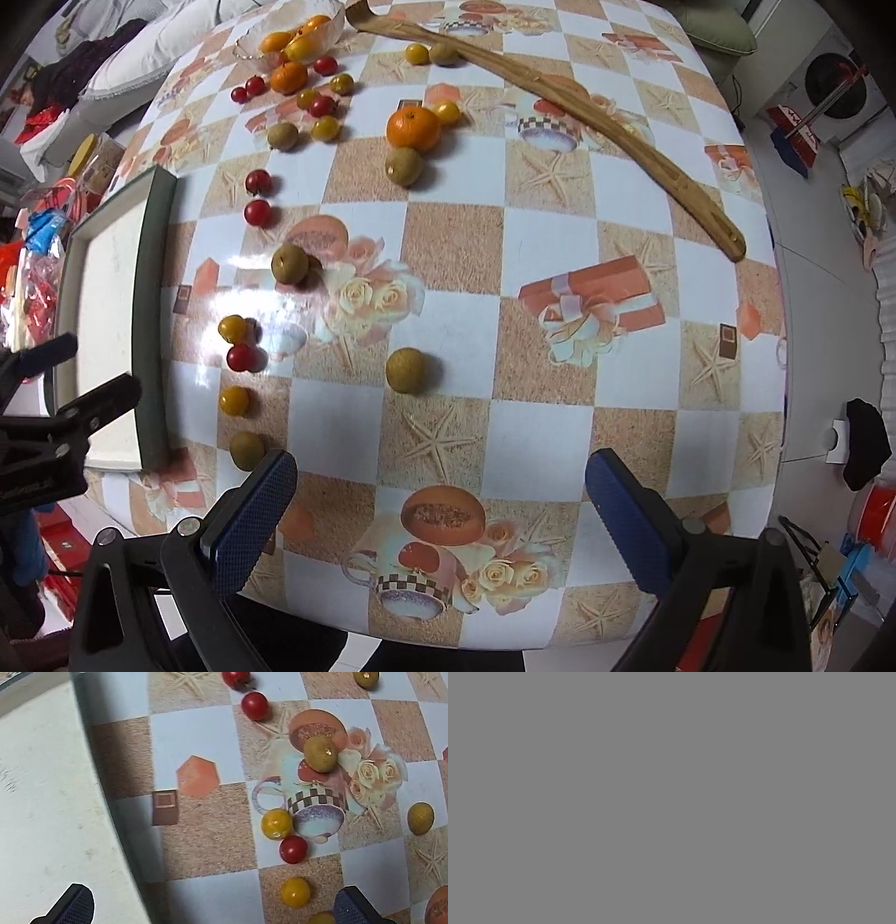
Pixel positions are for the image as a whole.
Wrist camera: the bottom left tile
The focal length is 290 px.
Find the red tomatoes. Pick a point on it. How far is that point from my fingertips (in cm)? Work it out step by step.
Where the fingertips would meet: pixel (211, 878), depth ≈ 13.1 cm
Red tomatoes: pixel (255, 706), depth ≈ 20.6 cm
Forward = object depth - fingertip depth = 20.6 - 13.1 = 7.5 cm
Right of the fingertips ≈ 3.3 cm
Down from the fingertips ≈ -10.7 cm
Straight-line distance = √(forward² + right² + down²) = √(7.5² + 3.3² + (-10.7)²) = 13.5 cm
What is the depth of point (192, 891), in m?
0.200
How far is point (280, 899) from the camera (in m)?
0.200
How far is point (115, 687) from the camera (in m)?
0.225
